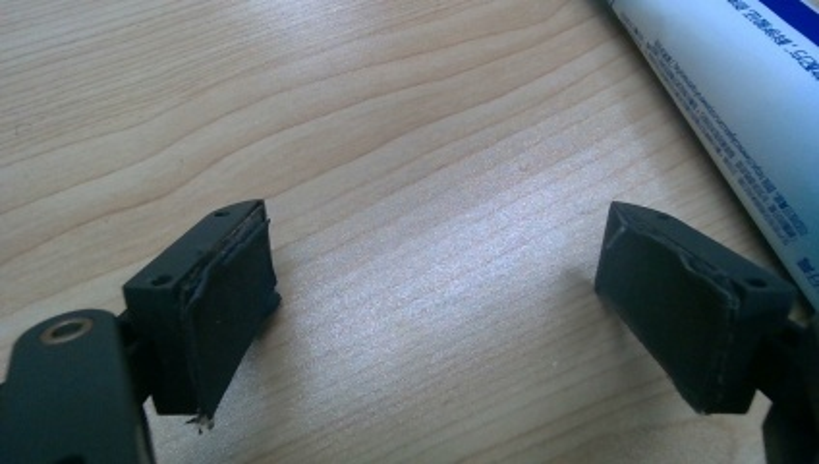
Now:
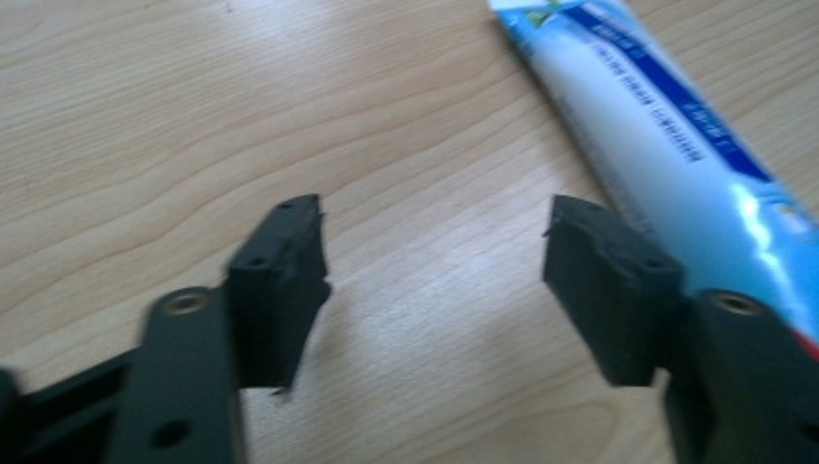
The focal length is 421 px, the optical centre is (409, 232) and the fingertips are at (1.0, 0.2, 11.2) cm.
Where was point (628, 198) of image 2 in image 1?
[746, 165]
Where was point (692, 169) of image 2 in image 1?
out of view
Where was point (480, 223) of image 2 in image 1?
[552, 191]
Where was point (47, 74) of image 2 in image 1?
[45, 4]
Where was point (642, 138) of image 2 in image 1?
[776, 88]
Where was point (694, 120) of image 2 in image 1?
out of view
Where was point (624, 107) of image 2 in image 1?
[750, 49]
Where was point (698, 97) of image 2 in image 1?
out of view
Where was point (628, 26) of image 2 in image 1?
out of view
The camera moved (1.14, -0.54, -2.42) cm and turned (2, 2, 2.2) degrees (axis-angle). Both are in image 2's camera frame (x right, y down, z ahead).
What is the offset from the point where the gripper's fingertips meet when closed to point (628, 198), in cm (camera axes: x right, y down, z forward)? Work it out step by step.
Match in image 1: (746, 165)
Lens distortion: small
Corrected for the turn = (746, 165) rotated by (-2, -2, -2.2) degrees = (718, 169)
Shift in x = 718 - 628 = 90 px
Pixels from centre = 718 - 409 = 309 px
Depth = (focal length * move right - pixels from centre * move ahead) / shift = (421 * 1.14 - 309 * (-2.42)) / 90 = (479.94 - (-747.78)) / 90 = 1227.72 / 90 = 13.6 cm
Right of the camera = (x - centre x) * depth / focal length = (628 - 409) * 13.6 / 421 = 7.1 cm
Down from the camera = (y - centre y) * depth / focal length = (198 - 232) * 13.6 / 421 = -1.1 cm
Offset = (right, down, depth) - fingertips = (7.1, -1.1, 13.6) - (1.0, 0.2, 11.2) = (6.1, -1.3, 2.4) cm
Is that point where the fingertips would close? no
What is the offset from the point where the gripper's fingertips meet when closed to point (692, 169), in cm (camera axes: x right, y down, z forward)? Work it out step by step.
Match in image 1: out of view, so can't triangulate
Depth: about 11.7 cm
Right of the camera = (x - centre x) * depth / focal length = (692 - 409) * 11.7 / 421 = 7.9 cm
Down from the camera = (y - centre y) * depth / focal length = (169 - 232) * 11.7 / 421 = -1.8 cm
Offset = (right, down, depth) - fingertips = (7.9, -1.8, 11.7) - (1.0, 0.2, 11.2) = (6.9, -2.0, 0.5) cm
Is that point where the fingertips would close? no
